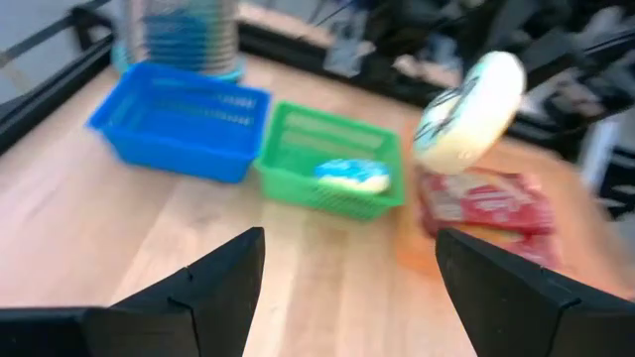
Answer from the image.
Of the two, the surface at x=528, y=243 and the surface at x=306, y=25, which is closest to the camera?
The surface at x=528, y=243.

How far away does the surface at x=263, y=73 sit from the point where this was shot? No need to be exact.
495 mm.

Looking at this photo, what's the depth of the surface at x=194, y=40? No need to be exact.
388 mm.

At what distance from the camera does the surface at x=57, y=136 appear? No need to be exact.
331 mm.

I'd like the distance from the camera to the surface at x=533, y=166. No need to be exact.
443 mm.

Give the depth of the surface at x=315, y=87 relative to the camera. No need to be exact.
507 mm.

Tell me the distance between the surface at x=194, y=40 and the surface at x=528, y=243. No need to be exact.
463 mm.

